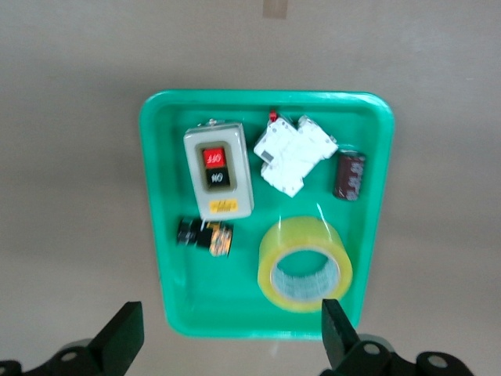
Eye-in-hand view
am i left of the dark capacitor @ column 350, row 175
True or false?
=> True.
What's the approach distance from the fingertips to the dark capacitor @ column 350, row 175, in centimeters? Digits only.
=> 16.9
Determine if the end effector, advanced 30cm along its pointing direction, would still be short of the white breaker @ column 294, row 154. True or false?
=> False.
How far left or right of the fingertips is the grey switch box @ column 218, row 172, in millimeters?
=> left 25
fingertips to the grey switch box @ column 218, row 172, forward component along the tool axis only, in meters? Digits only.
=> 0.148
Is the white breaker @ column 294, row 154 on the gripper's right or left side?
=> right
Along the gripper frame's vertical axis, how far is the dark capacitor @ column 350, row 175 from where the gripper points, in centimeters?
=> up 6.4
